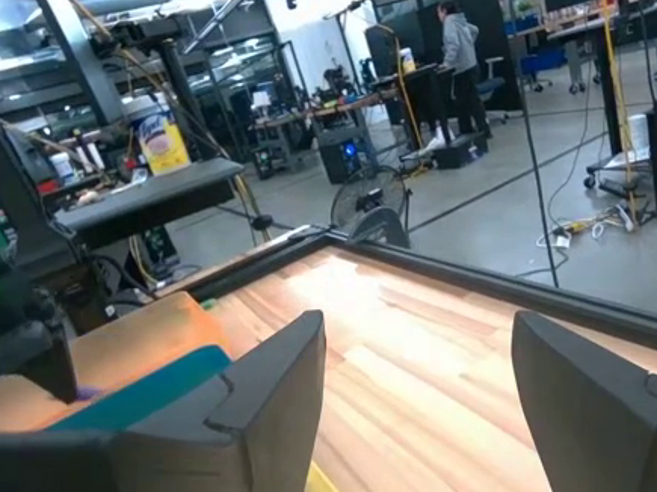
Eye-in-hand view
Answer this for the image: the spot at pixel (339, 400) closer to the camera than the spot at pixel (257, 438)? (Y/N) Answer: N
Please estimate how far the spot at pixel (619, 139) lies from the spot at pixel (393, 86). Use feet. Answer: 7.2 feet
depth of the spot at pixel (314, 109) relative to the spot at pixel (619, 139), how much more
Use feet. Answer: 7.1 feet
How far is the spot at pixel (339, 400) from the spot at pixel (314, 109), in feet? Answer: 15.6 feet
